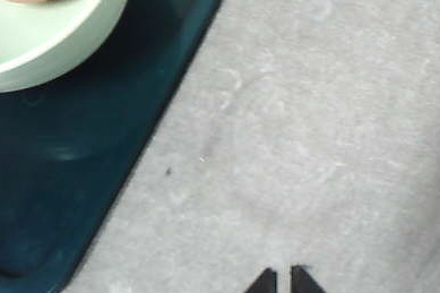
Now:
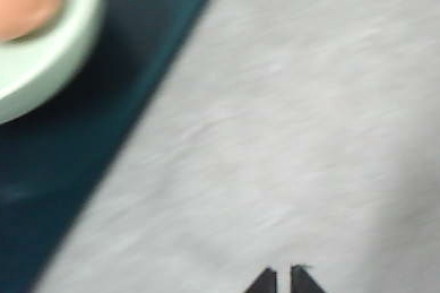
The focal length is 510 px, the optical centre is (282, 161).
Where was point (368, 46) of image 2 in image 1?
out of view
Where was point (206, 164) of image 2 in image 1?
[253, 120]
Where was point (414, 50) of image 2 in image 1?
out of view
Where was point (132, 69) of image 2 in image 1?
[174, 23]
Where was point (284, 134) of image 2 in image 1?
[333, 86]
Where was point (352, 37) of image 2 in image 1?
out of view
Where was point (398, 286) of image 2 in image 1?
out of view
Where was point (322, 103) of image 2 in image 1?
[373, 52]
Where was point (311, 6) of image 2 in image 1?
out of view
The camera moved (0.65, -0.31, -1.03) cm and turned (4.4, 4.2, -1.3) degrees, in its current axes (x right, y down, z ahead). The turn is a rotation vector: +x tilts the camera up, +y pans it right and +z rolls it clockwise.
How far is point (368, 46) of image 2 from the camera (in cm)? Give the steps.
In image 1: out of view, so can't triangulate
Estimated depth: about 30.4 cm
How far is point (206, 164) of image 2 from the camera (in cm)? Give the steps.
In image 1: (253, 120)
Lens distortion: small
Without the rotation = (253, 120) rotated by (-4.4, -4.2, 1.3) degrees = (216, 158)
Shift in x = 216 - 206 = 10 px
Pixels from centre = 216 - 282 = -66 px
Depth = (focal length * move right - pixels from centre * move ahead) / shift = (510 * 0.65 - (-66) * (-1.03)) / 10 = (331.5 - 67.98) / 10 = 263.52 / 10 = 26.4 cm
